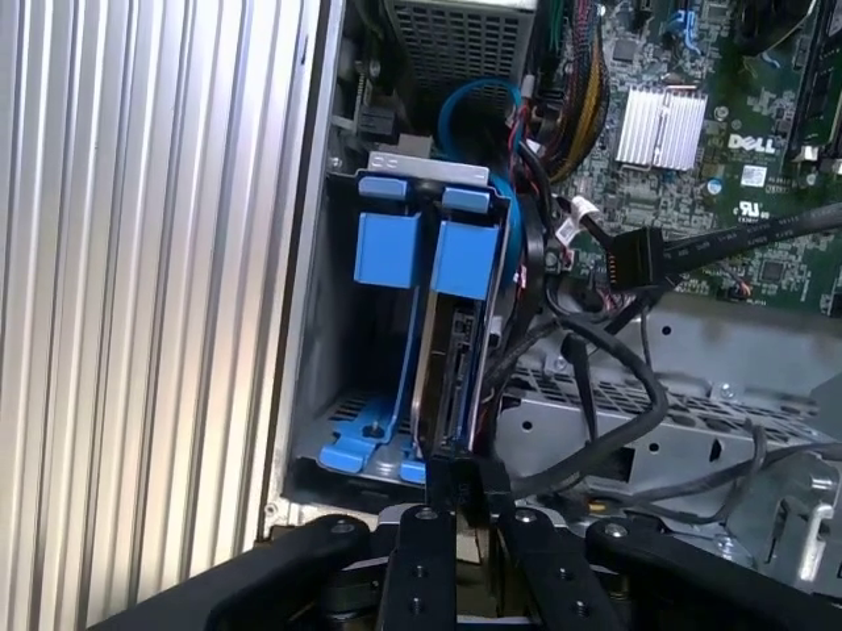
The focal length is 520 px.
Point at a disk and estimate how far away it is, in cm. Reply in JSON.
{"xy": [454, 349], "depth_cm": 19.8}
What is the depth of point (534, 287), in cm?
22.0
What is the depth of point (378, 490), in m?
0.20
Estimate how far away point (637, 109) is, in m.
0.30
